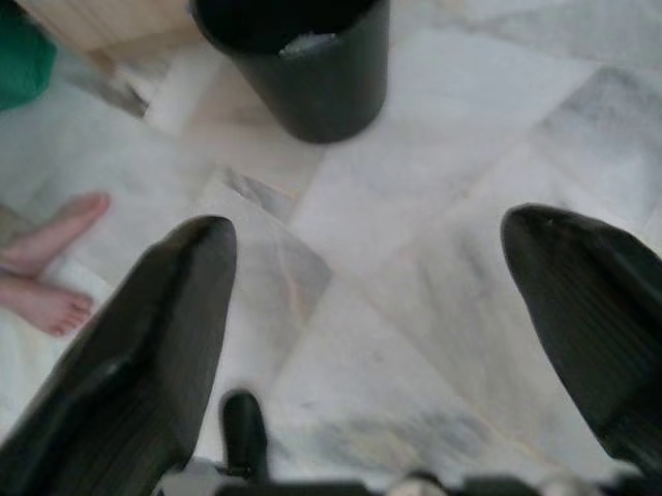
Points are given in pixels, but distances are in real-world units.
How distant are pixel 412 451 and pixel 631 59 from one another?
76.3 cm

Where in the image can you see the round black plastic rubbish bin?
(295,62)

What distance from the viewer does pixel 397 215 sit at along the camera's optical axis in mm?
728

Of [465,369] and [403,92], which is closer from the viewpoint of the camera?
[465,369]

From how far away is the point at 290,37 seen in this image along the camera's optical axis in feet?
2.594

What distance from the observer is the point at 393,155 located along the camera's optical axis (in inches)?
29.97

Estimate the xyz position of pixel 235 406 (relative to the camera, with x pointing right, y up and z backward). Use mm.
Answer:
(-155, -268, -677)

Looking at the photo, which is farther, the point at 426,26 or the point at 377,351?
the point at 426,26

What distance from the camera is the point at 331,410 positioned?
0.666m

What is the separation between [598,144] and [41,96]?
1175mm

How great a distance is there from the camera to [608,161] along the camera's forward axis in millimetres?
691

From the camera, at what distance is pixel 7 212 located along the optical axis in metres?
0.761

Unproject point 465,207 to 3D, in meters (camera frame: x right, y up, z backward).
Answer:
(0.233, 0.061, -0.711)

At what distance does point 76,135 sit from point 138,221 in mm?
275

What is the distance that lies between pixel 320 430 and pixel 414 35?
0.765 meters

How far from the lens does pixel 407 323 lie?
0.680m

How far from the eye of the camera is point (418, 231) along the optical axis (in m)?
0.715
